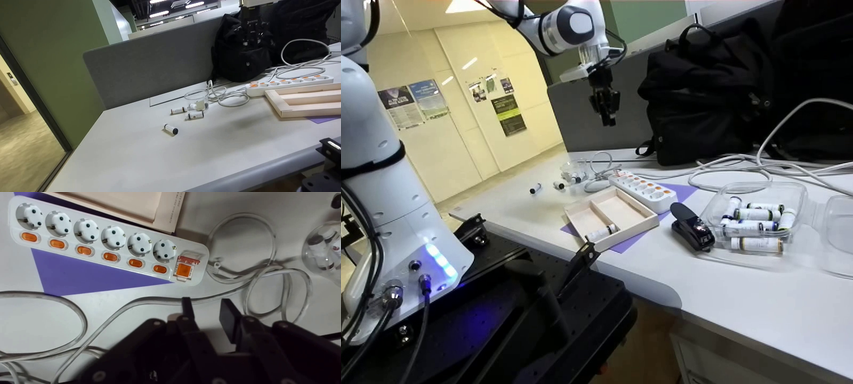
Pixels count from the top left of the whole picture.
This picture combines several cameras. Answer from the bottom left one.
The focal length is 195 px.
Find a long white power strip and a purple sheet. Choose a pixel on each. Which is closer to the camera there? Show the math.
Long white power strip: at (98, 254), depth: about 32.0 cm
Purple sheet: at (79, 272), depth: about 36.3 cm
Compare the depths: 32.0 < 36.3
Closer to the camera: long white power strip
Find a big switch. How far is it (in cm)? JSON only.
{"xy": [183, 270], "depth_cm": 33.4}
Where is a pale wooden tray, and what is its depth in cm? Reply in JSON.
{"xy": [170, 213], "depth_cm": 31.5}
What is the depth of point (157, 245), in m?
0.333
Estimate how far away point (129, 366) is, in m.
0.086
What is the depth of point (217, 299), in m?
0.393
